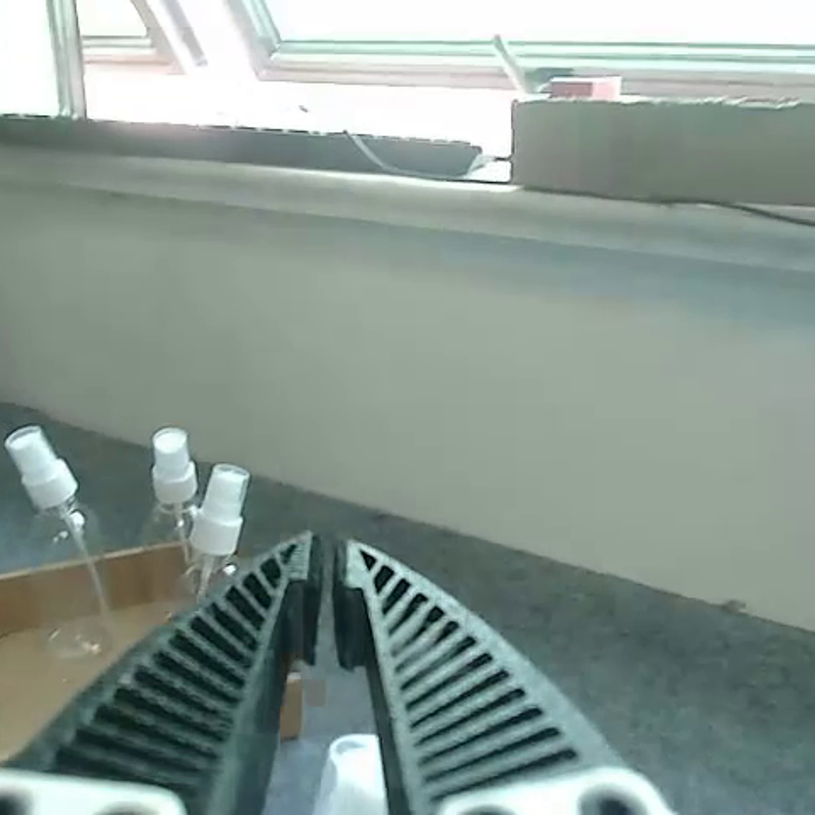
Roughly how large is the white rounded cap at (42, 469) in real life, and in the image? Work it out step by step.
Real size: about 4.4 cm
Endpoints: (22, 429), (59, 503)
Size in the image = sqrt((59 - 22)^2 + (503 - 429)^2) = 83 px
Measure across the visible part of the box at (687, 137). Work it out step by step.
Real size: about 5.0 cm
Endpoints: (686, 200), (689, 100)
Size in the image = sqrt((689 - 686)^2 + (200 - 100)^2) = 100 px
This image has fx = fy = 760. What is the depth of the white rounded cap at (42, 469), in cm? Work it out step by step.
Depth = focal length * real size / size in the image = 760 * 4.4 / 83 = 40.3 cm
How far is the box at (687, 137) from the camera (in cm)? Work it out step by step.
Depth = focal length * real size / size in the image = 760 * 5.0 / 100 = 38.0 cm
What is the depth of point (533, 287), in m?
0.490
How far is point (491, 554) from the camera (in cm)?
55.8
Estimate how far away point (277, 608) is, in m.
0.110
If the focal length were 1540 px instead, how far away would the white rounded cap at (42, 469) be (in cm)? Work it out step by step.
Depth = focal length * real size / size in the image = 1540 * 4.4 / 83 = 81.6 cm
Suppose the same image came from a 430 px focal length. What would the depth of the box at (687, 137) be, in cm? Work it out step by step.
Depth = focal length * real size / size in the image = 430 * 5.0 / 100 = 21.5 cm
